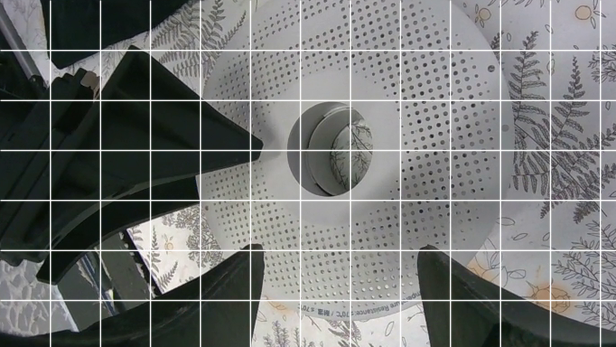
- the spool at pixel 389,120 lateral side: right
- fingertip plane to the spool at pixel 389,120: 89 millimetres
